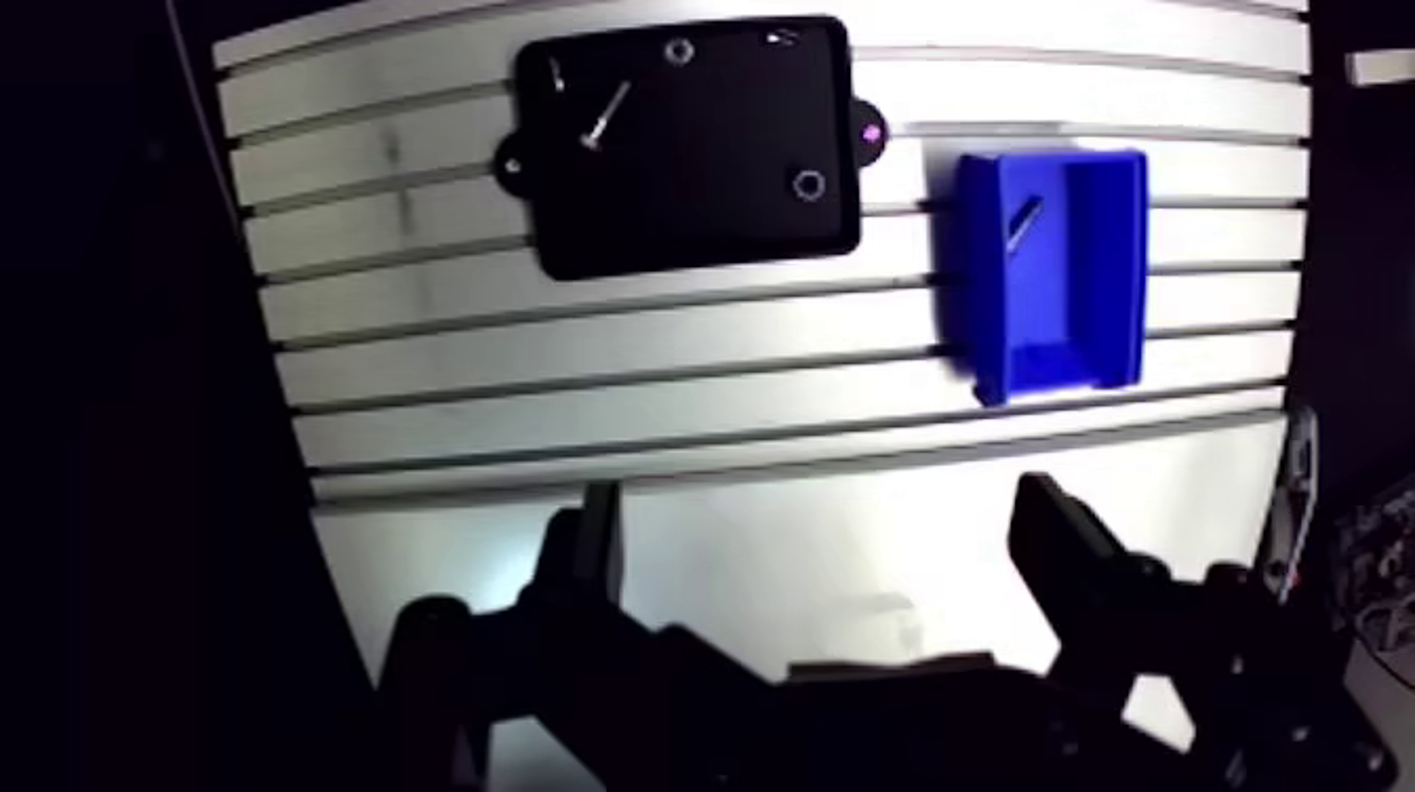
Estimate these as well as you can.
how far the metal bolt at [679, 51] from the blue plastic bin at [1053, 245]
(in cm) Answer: 27.8 cm.
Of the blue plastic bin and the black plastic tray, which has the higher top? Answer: The blue plastic bin.
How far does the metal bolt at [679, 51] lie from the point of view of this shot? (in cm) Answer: 45.5 cm.
